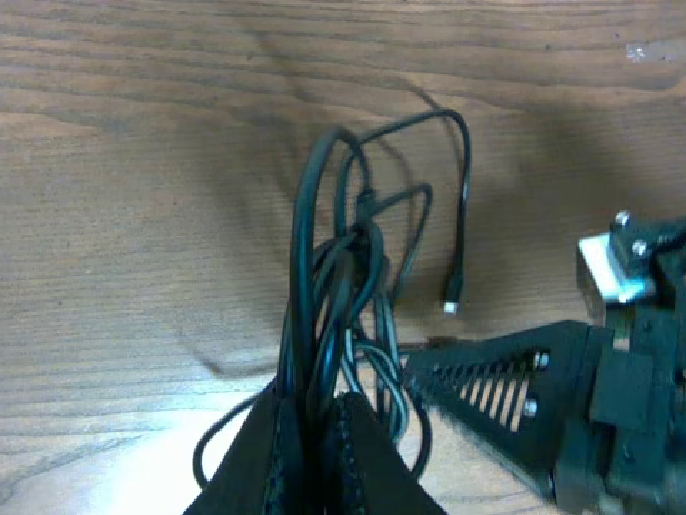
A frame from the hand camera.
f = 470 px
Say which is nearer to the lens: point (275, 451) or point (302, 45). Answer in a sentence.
Weighing point (275, 451) against point (302, 45) for camera distance, the nearer is point (275, 451).
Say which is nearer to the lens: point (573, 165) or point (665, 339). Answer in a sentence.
Weighing point (573, 165) against point (665, 339) for camera distance, the nearer is point (665, 339).
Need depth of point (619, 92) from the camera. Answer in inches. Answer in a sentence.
The distance from the camera to point (619, 92) is 14.4 in.
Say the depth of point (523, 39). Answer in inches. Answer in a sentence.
In this image, the depth of point (523, 39) is roughly 13.8 in.
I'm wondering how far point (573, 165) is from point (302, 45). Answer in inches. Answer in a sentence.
The vector from point (302, 45) to point (573, 165) has a length of 8.4 in.
